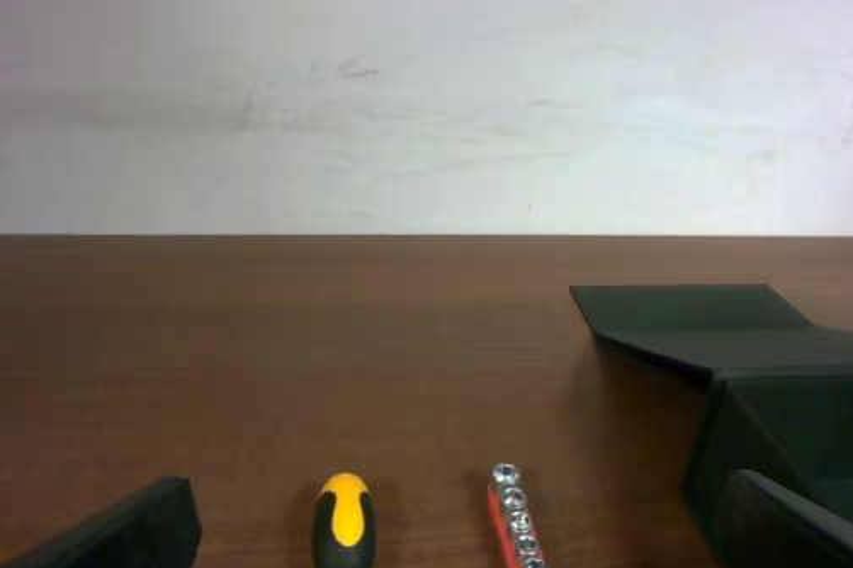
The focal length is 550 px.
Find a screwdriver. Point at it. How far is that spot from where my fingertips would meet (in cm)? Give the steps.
Where the fingertips would meet: at (456, 503), depth ≈ 9.5 cm
Screwdriver: at (345, 538), depth ≈ 24.8 cm
Forward = object depth − fingertip depth = 24.8 − 9.5 = 15.3 cm
Right of the fingertips ≈ -5.2 cm
Down from the fingertips ≈ 7.0 cm
Distance = √(forward² + right² + down²) = √(15.3² + (-5.2)² + 7.0²) = 17.6 cm
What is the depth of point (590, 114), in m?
0.572
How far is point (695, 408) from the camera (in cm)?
38.3
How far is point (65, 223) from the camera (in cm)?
56.9
